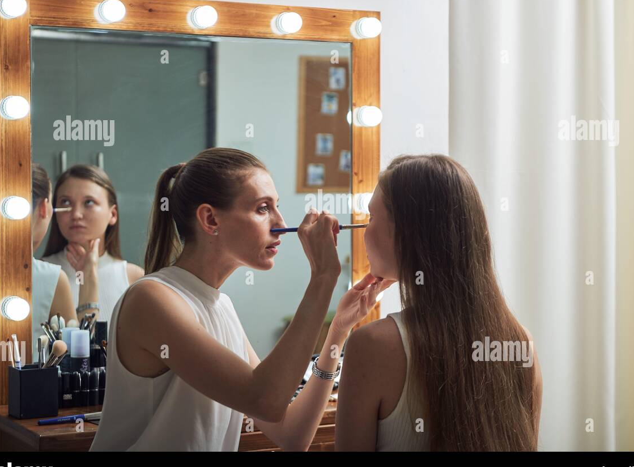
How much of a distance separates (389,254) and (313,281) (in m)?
0.12

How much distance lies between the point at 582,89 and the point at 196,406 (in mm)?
1501

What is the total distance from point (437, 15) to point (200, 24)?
2.15 ft

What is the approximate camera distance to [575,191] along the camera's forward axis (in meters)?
2.22

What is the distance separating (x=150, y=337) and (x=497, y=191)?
3.92 ft

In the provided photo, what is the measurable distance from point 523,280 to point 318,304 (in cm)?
112

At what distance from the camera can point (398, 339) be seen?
1.10 meters

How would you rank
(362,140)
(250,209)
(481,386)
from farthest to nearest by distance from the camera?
(362,140) > (250,209) > (481,386)

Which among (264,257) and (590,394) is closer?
(264,257)

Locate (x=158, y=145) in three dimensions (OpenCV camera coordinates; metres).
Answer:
(-0.37, -0.20, 1.88)

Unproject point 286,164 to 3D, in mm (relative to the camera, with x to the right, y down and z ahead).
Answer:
(-74, -169, 1996)

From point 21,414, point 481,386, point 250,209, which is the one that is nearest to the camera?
point 481,386

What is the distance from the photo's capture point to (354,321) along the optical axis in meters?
1.48

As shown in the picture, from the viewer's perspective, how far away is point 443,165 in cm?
118

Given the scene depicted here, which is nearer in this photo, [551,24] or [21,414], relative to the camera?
[21,414]

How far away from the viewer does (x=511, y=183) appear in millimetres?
2160

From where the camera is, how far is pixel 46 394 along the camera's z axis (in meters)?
1.67

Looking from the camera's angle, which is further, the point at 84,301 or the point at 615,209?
the point at 615,209

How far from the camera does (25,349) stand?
178 centimetres

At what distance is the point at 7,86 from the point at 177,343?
34.2 inches

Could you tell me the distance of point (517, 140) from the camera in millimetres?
2165

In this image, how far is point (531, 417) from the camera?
120 cm

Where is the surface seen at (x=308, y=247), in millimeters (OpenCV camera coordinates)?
(-13, 22, 1277)
